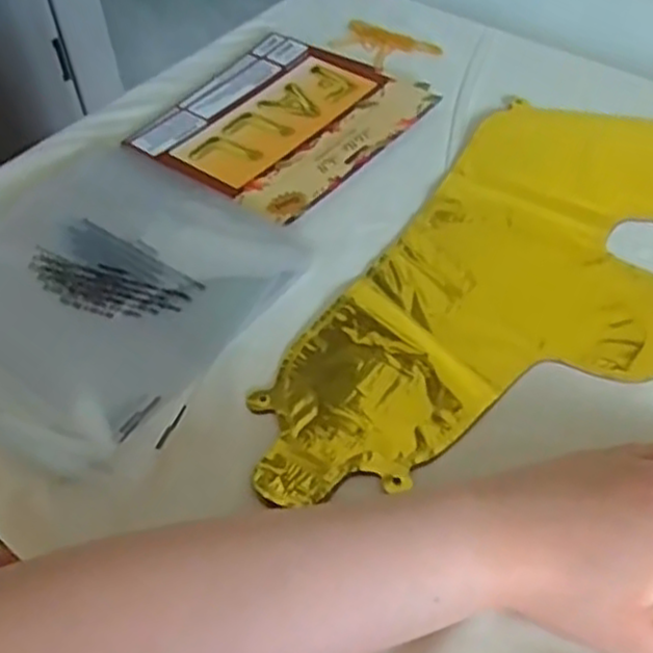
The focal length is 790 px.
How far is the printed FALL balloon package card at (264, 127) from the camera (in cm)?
61.9
